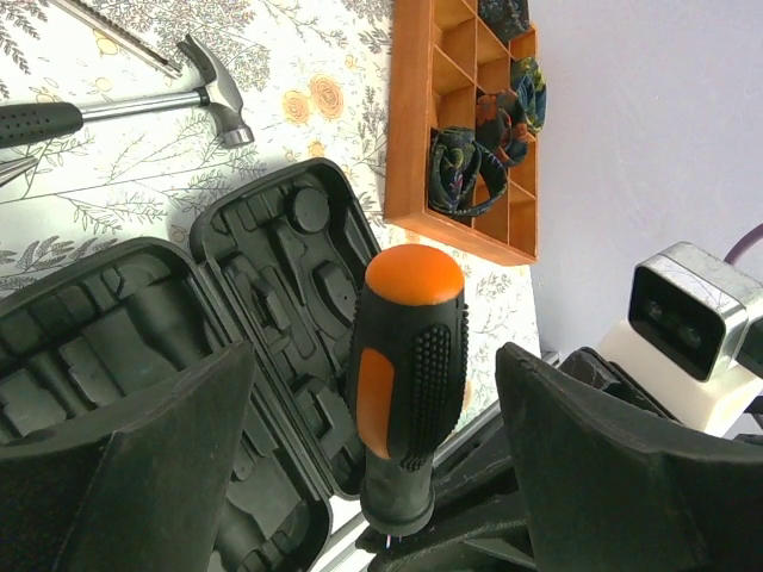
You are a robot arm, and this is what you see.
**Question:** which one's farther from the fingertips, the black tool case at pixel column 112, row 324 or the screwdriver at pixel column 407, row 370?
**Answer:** the black tool case

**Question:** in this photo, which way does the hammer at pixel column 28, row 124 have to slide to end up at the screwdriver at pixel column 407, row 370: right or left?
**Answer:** right

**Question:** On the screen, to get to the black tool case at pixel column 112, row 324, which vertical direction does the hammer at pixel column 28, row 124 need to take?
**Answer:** down

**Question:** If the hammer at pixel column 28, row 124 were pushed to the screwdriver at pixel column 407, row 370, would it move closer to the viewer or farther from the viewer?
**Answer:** closer

